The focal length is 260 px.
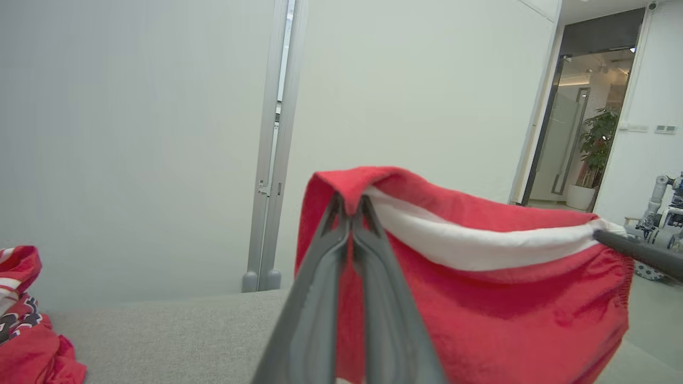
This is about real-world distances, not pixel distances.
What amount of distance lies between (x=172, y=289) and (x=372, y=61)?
0.83 meters

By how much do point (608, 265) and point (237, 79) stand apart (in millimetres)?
710

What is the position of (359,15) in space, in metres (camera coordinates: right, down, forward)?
(0.052, -0.461, 0.704)

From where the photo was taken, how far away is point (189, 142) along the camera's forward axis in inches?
24.19

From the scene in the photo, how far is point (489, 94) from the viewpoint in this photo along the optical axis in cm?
94.3

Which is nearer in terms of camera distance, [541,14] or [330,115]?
[330,115]

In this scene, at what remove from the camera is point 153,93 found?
56.5 centimetres

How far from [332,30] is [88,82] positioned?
22.21 inches

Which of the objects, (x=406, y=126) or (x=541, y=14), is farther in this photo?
(x=541, y=14)

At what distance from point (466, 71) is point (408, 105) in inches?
10.46

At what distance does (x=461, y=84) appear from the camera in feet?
2.91

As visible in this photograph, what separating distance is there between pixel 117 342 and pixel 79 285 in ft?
1.48

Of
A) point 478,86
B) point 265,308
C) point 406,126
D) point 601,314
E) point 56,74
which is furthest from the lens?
point 478,86

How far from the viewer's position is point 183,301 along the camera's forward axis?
16.06 inches

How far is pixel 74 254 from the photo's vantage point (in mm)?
569

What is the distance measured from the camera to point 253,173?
2.257 ft

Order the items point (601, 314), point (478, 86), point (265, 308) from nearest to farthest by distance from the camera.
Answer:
point (601, 314) → point (265, 308) → point (478, 86)

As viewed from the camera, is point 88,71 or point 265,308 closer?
point 265,308

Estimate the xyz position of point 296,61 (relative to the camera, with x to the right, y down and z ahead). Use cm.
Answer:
(-11.2, -31.5, 66.6)

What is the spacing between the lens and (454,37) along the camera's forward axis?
83.6 centimetres

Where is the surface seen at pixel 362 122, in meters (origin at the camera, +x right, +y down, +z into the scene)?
(0.066, -0.183, 0.774)

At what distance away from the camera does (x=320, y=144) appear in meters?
0.74

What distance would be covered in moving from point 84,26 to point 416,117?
0.85 meters
